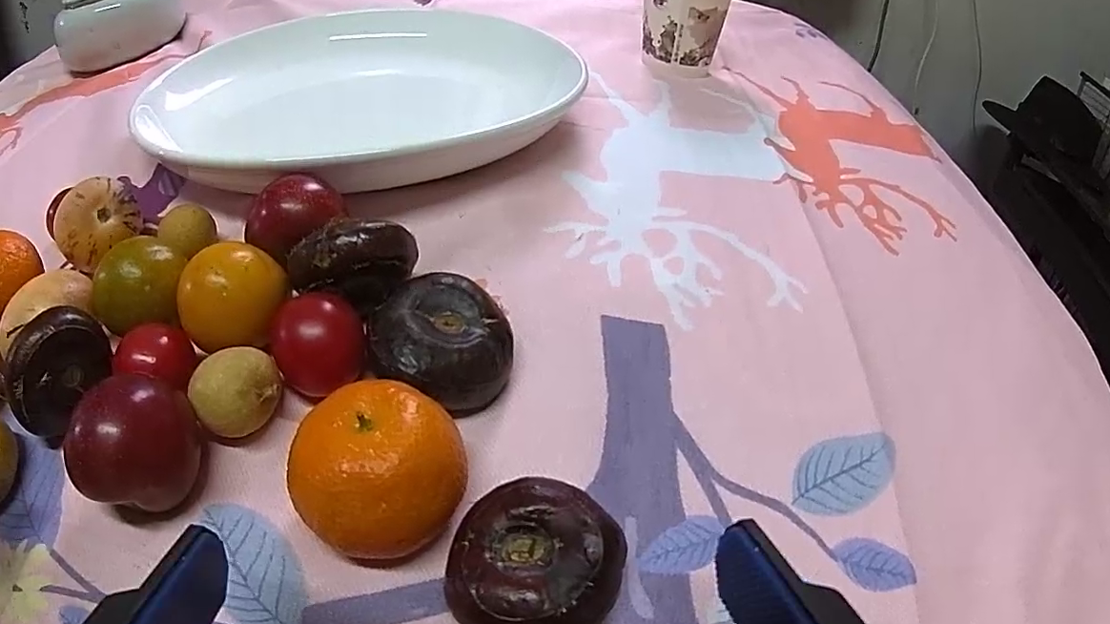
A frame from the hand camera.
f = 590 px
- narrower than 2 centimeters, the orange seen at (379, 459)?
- no
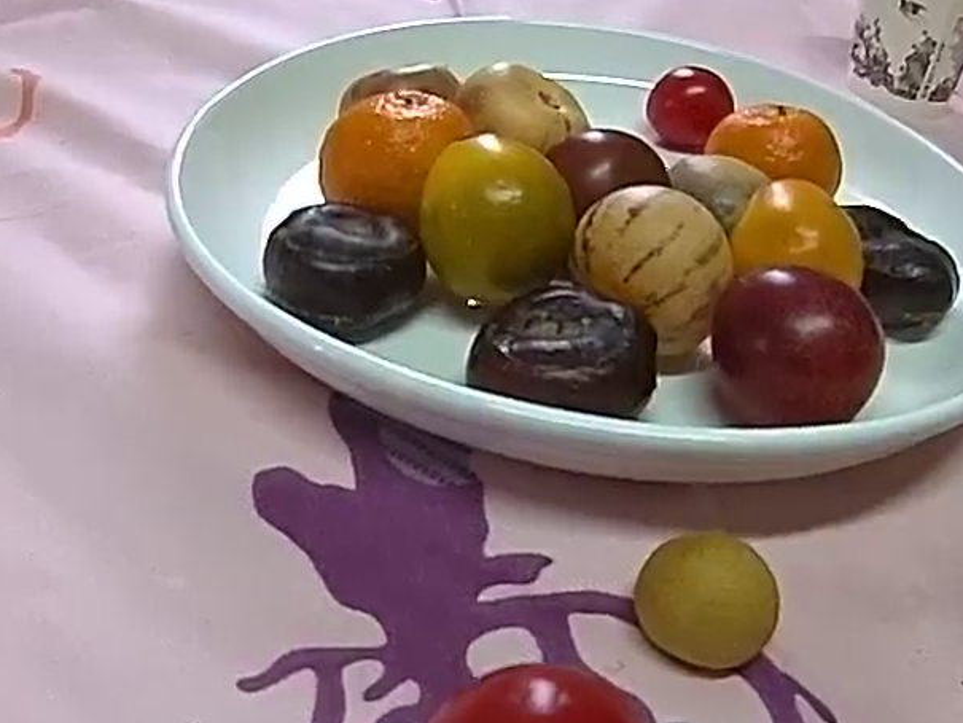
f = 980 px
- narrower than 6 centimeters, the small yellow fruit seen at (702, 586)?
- yes
